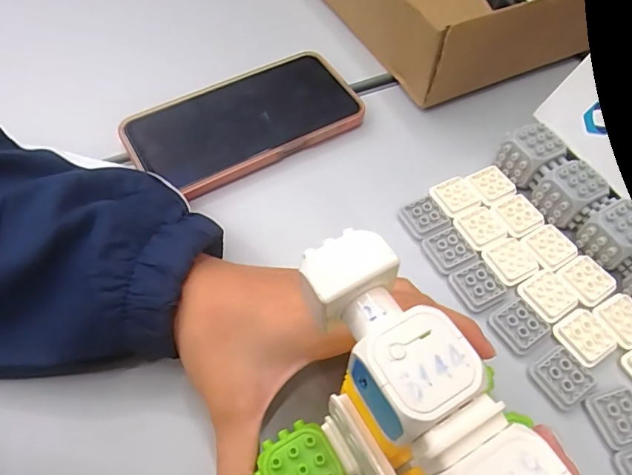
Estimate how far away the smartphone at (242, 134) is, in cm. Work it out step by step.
Edge pixels: (137, 167), (349, 86)
Physical span across the view ≈ 16.9 cm
Span in pixels = √((349 − 137)² + (167 − 86)²) = 227 px
Focal length ≈ 450 px
Depth = focal length × physical span ÷ span in pixels = 450 × 16.9 ÷ 227 = 33.5 cm
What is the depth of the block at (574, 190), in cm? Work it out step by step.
Edge pixels: (541, 213), (595, 171)
Physical span across the view ≈ 4.4 cm
Span in pixels = √((595 − 541)² + (213 − 171)²) = 68 px
Depth = focal length × physical span ÷ span in pixels = 450 × 4.4 ÷ 68 = 29.1 cm
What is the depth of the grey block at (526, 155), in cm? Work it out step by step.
Edge pixels: (503, 172), (553, 133)
Physical span across the view ≈ 4.3 cm
Span in pixels = √((553 − 503)² + (172 − 133)²) = 63 px
Depth = focal length × physical span ÷ span in pixels = 450 × 4.3 ÷ 63 = 30.7 cm
